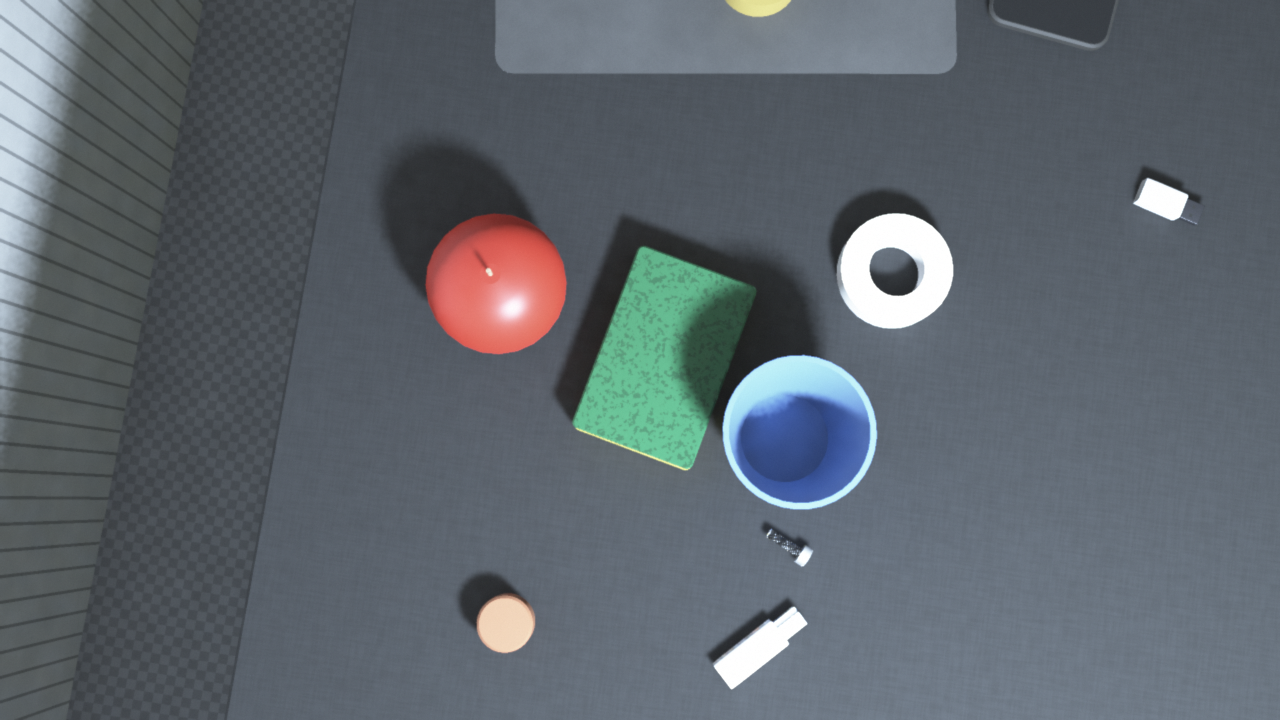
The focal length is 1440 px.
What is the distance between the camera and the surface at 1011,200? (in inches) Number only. 33.0
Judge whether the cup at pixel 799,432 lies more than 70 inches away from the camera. No.
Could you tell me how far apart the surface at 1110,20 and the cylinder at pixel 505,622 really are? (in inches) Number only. 19.4
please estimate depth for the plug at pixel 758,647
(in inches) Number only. 31.5
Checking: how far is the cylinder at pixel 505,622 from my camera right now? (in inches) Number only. 31.1
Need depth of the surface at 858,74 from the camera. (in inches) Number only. 33.2
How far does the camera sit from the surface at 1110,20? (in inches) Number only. 33.1
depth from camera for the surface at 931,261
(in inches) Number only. 32.1
